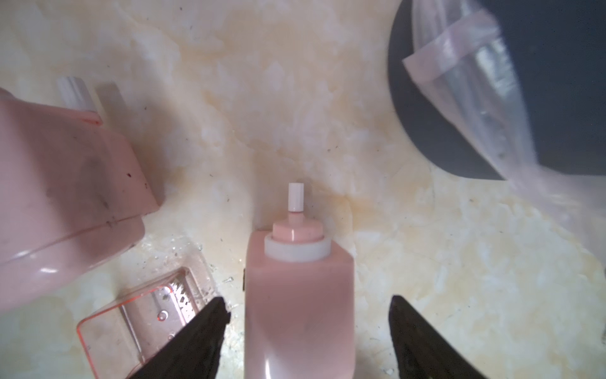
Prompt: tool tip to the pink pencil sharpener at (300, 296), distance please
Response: 0.6 centimetres

